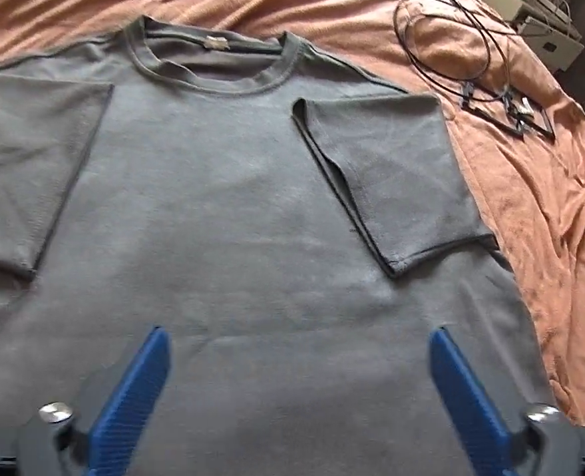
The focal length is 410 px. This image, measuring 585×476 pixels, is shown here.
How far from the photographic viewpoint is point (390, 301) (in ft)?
0.987

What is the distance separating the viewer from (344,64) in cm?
45.3

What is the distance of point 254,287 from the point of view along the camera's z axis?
279 mm

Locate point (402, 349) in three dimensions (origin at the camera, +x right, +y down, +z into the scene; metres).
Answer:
(0.078, 0.080, 0.279)

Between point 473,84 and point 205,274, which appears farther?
point 473,84

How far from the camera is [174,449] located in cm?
20.4

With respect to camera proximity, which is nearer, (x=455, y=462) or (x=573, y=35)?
(x=455, y=462)

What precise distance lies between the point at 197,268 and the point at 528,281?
1.019ft

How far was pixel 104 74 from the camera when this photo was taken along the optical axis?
13.73 inches

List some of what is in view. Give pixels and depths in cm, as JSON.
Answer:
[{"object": "small pale tag", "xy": [217, 42], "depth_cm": 41.2}, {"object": "grey T-shirt", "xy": [212, 223], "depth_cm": 29.7}]

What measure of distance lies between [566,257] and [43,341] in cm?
50.1

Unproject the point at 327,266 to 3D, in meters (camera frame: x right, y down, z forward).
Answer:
(0.026, 0.021, 0.306)

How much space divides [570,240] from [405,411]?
13.09 inches

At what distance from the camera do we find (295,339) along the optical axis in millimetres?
265

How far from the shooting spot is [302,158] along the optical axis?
36.5 centimetres

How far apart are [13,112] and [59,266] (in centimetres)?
16.9

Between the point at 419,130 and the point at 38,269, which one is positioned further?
the point at 419,130

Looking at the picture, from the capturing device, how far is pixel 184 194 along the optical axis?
304mm
